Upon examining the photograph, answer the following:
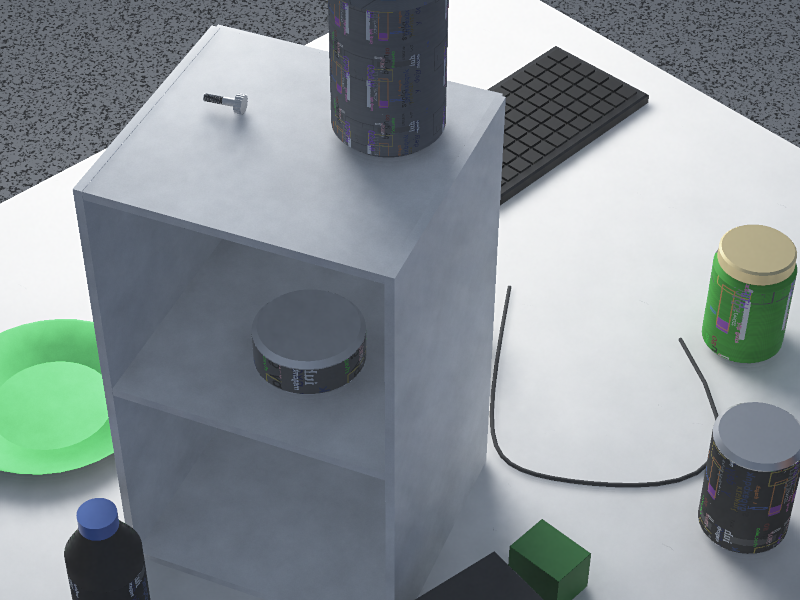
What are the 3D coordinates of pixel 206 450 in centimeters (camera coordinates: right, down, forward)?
(-16.6, 12.9, 153.6)

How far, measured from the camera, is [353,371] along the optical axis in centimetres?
132.3

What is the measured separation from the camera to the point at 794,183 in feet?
5.949

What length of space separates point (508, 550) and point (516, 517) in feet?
0.118

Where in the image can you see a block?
[550, 562]

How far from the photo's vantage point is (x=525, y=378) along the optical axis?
1610mm

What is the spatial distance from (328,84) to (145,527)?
412 millimetres

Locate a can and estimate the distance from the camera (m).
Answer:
[309,342], 1.313 m

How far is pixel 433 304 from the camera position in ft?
4.068

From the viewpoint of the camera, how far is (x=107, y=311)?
4.212ft

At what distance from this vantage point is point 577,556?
1.409 m

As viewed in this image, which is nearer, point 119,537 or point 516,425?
point 119,537

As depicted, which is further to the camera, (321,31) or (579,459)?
(321,31)

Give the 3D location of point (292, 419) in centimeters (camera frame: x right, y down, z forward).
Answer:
(-7.8, 8.7, 130.5)

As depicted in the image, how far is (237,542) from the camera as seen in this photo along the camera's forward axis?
1.463 metres

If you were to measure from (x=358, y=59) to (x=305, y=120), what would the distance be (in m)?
0.100

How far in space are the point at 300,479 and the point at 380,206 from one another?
1.297ft

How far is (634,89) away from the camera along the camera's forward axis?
1905 mm

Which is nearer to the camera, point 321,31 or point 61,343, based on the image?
point 61,343
